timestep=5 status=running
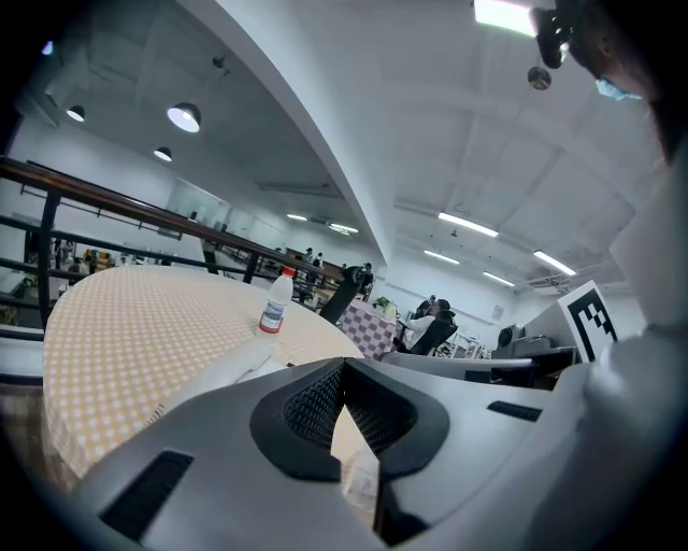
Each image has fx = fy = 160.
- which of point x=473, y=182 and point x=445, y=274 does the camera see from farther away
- The more distant is point x=445, y=274.
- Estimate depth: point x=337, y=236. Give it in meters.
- Roughly 6.43 m.
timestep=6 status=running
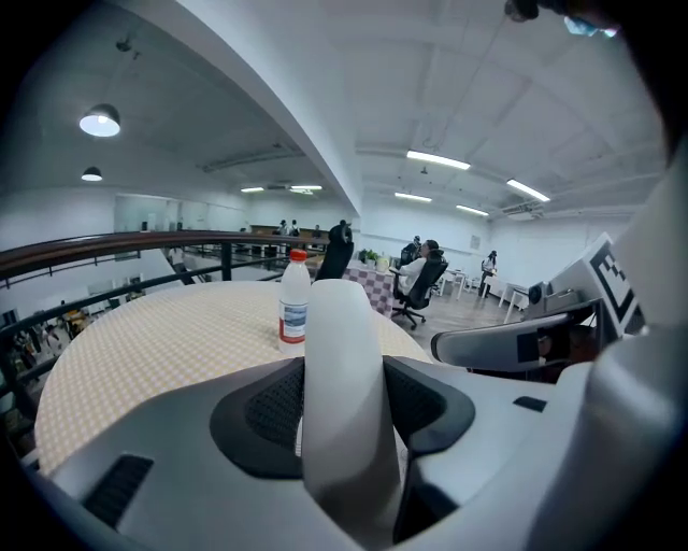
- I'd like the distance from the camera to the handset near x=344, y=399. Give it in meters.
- The camera is 0.07 m from the handset near x=344, y=399.
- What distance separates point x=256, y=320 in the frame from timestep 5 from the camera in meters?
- 0.52 m from the camera.
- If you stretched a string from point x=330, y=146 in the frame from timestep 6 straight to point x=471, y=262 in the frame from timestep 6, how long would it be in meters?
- Estimated: 6.38 m.
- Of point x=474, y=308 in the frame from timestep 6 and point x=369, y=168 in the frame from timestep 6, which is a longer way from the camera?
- The farther one is point x=369, y=168 in the frame from timestep 6.
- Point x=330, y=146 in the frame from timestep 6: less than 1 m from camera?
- No
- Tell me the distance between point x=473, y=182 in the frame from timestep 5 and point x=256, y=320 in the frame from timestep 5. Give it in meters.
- Approximately 4.01 m.
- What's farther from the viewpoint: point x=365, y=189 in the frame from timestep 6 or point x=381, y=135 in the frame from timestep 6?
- Point x=365, y=189 in the frame from timestep 6 is farther.
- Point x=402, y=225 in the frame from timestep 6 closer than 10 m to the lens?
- Yes
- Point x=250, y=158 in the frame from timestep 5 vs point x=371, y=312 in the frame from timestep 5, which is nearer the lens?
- Pretty sure it's point x=371, y=312 in the frame from timestep 5.
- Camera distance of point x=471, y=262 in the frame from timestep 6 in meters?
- 5.40 m or so.
